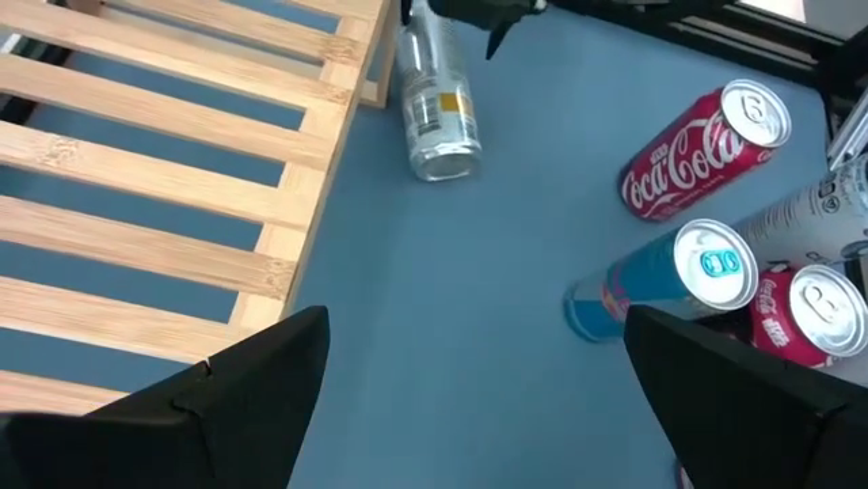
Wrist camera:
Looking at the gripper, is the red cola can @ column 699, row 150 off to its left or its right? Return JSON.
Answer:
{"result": "right"}
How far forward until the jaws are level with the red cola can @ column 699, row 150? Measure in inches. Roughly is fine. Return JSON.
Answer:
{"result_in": 9}
